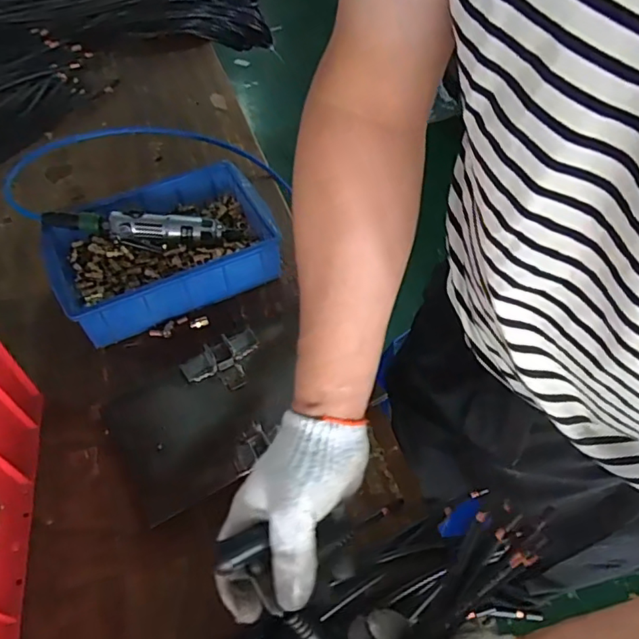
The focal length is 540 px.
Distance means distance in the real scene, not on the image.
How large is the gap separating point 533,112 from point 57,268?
26.39 inches

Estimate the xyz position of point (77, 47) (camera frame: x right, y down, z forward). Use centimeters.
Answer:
(-51.7, -58.1, 115.1)

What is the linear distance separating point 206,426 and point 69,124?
731mm

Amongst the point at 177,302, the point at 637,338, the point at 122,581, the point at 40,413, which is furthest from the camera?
the point at 177,302

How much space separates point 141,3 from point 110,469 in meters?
1.073

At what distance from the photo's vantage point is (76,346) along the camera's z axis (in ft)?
2.401

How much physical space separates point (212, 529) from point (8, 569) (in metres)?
0.196

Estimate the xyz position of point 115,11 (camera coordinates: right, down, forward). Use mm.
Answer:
(-459, -692, 1212)

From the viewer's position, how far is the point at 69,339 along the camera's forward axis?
743 mm

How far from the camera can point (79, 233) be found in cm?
76.0

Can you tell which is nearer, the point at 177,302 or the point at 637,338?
the point at 637,338

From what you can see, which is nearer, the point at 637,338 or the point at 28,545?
the point at 637,338

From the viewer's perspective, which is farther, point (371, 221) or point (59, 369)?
point (59, 369)

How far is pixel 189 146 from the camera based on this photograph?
972 millimetres

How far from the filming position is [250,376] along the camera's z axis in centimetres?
66.6

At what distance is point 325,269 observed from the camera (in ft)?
1.260

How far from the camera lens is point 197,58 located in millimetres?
1208

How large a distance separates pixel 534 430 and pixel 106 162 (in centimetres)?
83.4

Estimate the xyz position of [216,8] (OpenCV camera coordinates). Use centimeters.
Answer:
(-24.1, -73.2, 126.8)

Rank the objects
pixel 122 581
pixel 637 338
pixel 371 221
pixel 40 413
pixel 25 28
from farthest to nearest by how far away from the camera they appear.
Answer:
pixel 25 28 > pixel 40 413 > pixel 122 581 > pixel 371 221 > pixel 637 338

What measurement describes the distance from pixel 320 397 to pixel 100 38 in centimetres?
114.8

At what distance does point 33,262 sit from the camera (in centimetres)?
80.7

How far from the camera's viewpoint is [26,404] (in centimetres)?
62.5
